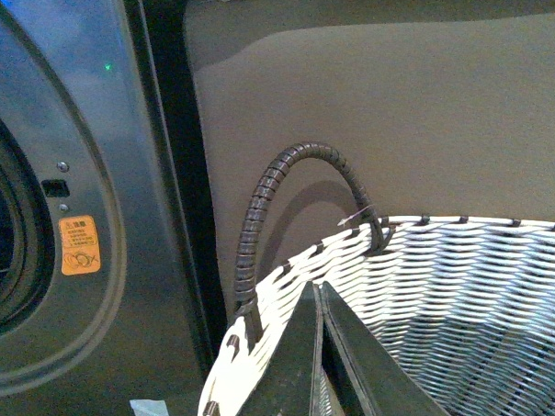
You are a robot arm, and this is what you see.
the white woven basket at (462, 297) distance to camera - 0.34 meters
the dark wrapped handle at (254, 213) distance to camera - 0.21 meters
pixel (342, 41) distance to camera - 0.25 meters
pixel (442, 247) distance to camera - 0.32 meters
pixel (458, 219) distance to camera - 0.31 meters
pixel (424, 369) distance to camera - 0.39 meters
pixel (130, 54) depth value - 0.24 meters
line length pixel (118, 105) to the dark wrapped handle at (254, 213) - 0.13 meters
